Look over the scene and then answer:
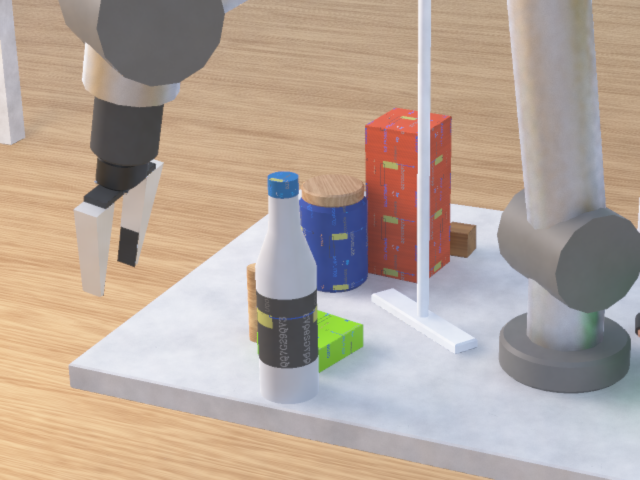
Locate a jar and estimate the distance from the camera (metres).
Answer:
(336, 230), 1.726 metres

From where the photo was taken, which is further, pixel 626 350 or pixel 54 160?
pixel 54 160

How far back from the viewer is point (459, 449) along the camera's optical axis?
1.436 m

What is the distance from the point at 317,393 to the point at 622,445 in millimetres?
309

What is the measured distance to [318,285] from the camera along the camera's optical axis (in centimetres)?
175.8

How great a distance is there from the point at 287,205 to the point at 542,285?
272mm

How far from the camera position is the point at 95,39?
1160mm

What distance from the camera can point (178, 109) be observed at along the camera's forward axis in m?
4.544

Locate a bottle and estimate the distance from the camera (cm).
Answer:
(286, 300), 147.3 cm

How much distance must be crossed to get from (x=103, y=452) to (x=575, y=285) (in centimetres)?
140.2

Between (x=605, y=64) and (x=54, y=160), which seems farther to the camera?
(x=605, y=64)

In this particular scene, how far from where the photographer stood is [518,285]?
69.73 inches

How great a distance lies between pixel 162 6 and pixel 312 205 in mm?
599

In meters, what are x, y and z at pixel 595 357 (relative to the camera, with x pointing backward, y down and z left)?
(-1.521, 0.118, -0.276)

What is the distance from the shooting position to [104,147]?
48.94 inches

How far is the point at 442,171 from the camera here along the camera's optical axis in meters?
1.772

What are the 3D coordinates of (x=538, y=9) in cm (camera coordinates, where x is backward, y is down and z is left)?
(-138.9, -21.1, -20.0)

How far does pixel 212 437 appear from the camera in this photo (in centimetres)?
272.9

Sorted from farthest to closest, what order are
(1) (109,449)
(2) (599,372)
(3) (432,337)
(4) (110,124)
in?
(1) (109,449) > (3) (432,337) > (2) (599,372) > (4) (110,124)
